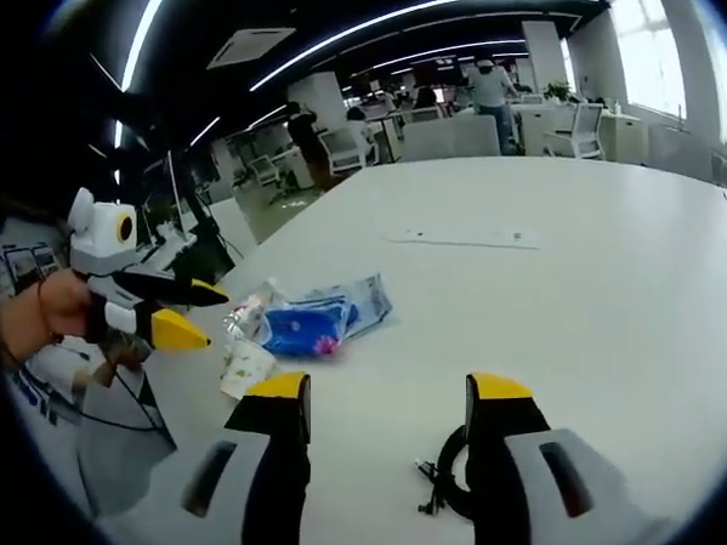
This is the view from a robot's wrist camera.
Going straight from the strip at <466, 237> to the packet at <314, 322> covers 318 mm.
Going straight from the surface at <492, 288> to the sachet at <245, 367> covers 361 mm.
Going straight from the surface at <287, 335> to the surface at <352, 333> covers 102 mm.
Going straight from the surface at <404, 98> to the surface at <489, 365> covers 3906 mm.
